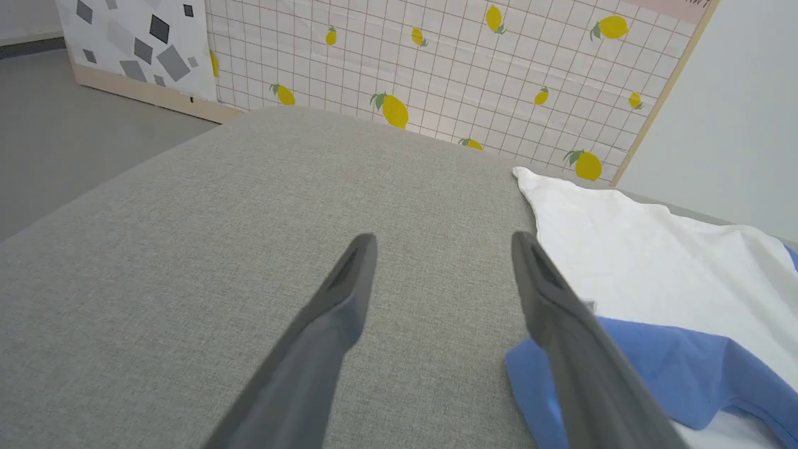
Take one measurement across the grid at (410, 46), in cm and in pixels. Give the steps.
True size ≈ 125.9 cm
Opposite edges: (207, 7), (659, 95)
Size in the image = √((659 − 207)² + (95 − 7)²) = 460 px
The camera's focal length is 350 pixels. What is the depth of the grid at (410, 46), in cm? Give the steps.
Depth = focal length × true size ÷ size in the image = 350 × 125.9 ÷ 460 = 95.8 cm
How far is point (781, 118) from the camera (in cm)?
98.2
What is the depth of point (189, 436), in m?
0.171
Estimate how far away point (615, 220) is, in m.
0.411
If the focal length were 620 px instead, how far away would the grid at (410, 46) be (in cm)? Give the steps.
Depth = focal length × true size ÷ size in the image = 620 × 125.9 ÷ 460 = 169.7 cm
